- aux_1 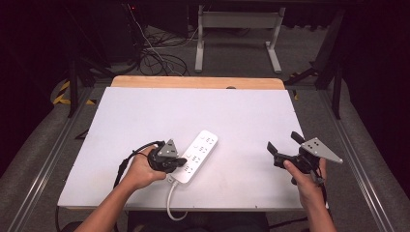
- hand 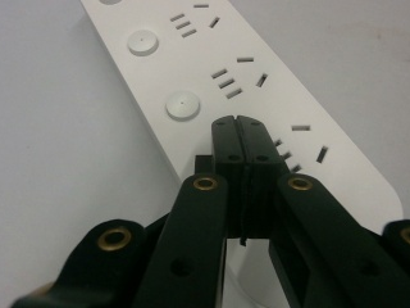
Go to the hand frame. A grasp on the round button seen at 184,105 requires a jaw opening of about 14 millimetres.
